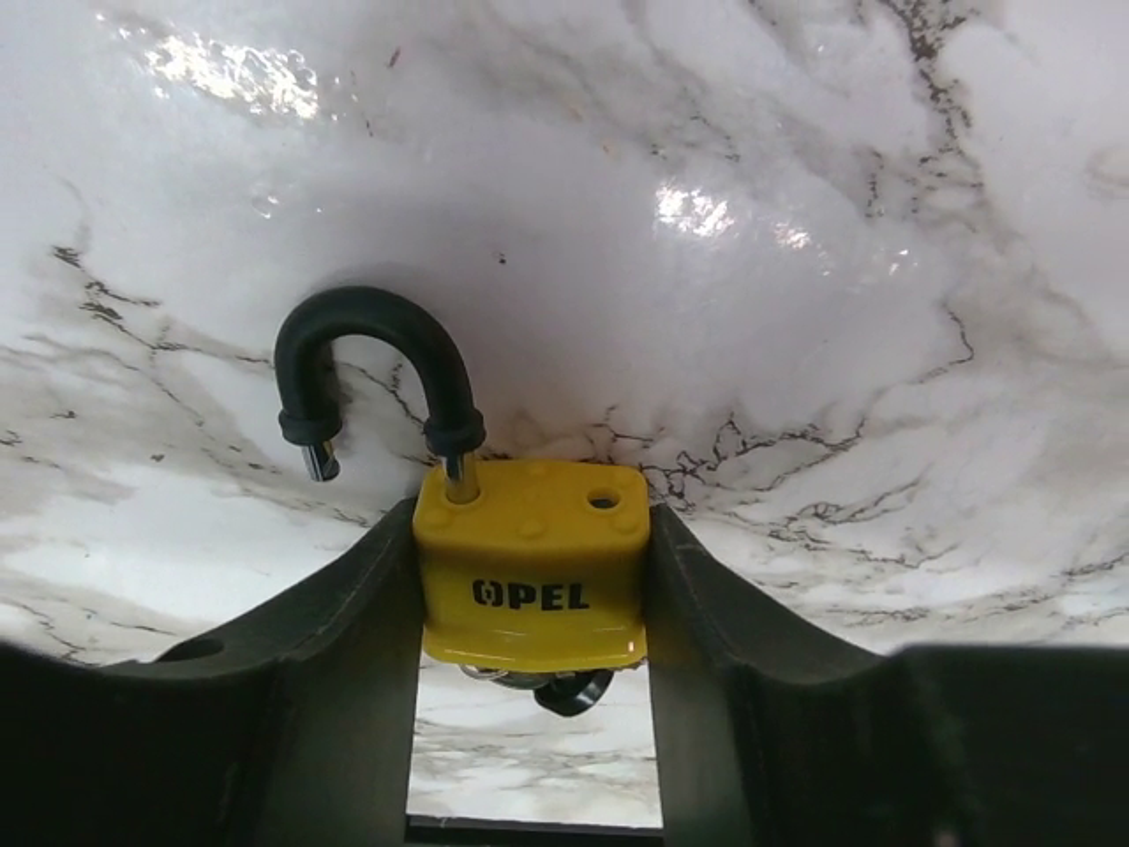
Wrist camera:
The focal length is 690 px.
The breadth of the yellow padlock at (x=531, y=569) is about 0.040 meters.
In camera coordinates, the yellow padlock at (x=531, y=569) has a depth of 0.123 meters.
